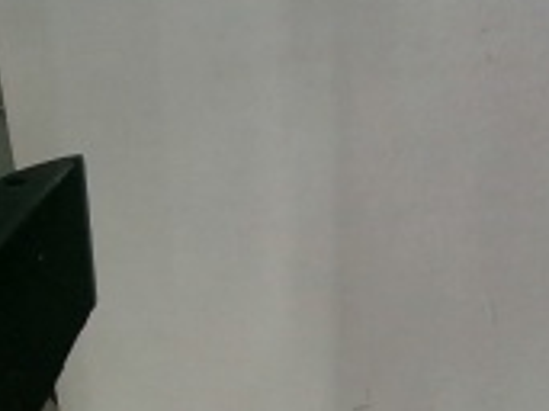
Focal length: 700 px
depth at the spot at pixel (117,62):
19.9 cm
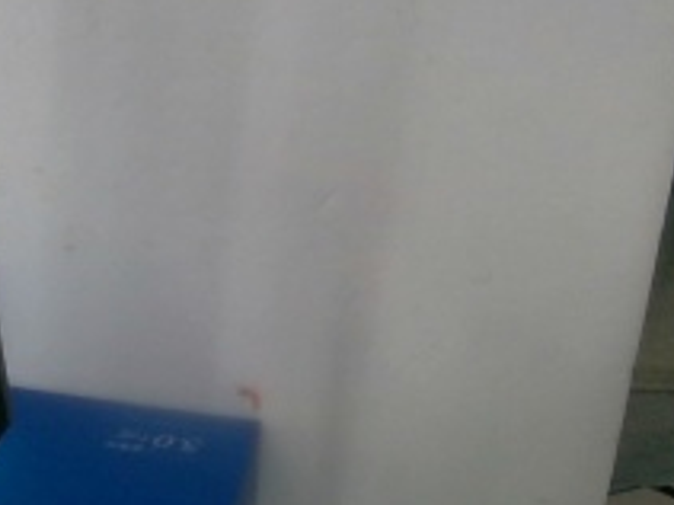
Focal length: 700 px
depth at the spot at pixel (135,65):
25.2 cm
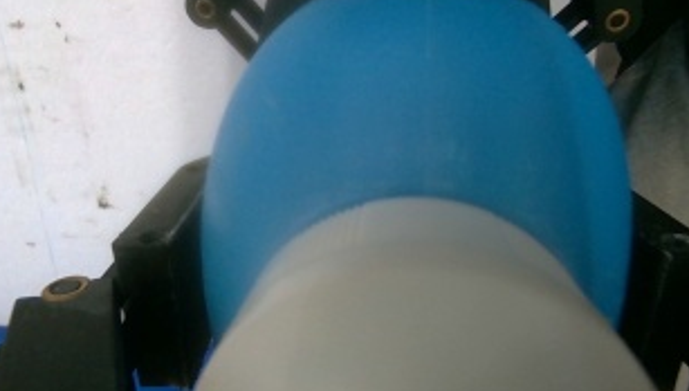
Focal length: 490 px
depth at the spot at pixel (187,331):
9.1 cm
